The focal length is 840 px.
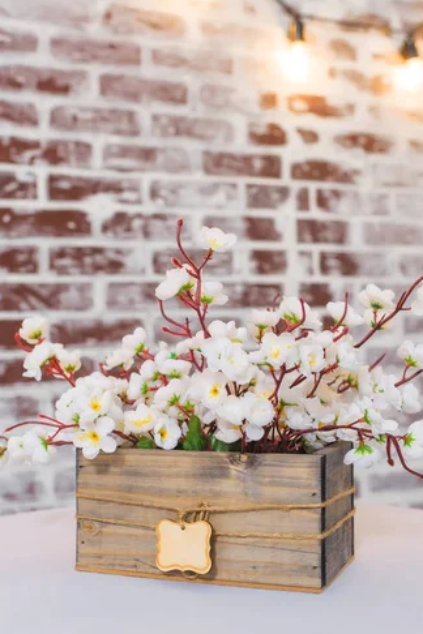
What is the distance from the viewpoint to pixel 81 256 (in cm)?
172

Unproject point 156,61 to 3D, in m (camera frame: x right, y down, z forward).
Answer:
(-0.12, -0.55, 1.80)

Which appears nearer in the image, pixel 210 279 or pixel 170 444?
pixel 170 444

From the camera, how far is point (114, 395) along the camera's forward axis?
3.03 ft

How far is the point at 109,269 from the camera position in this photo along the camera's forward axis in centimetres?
174

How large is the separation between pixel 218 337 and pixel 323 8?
1380 mm

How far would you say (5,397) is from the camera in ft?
5.45

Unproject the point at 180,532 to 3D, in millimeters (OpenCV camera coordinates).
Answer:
(-32, 222, 874)

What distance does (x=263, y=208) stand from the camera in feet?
6.20

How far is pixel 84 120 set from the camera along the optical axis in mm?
1735

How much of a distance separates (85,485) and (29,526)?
0.21m

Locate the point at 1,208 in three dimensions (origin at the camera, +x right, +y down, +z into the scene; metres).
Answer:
(-0.42, -0.22, 1.66)

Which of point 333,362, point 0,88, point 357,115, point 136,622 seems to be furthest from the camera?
point 357,115

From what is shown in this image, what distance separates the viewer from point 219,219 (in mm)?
1849

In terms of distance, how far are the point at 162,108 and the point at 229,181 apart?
0.71 ft

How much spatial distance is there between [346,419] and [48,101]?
3.59 ft

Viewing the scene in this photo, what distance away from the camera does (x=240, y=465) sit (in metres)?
0.87

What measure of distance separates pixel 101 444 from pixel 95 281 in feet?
2.94

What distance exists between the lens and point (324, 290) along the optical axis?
1947mm

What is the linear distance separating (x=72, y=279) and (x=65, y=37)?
1.65ft

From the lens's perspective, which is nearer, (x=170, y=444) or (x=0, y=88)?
(x=170, y=444)

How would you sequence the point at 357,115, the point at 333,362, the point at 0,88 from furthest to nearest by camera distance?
the point at 357,115 → the point at 0,88 → the point at 333,362

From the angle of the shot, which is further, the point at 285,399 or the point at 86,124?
the point at 86,124
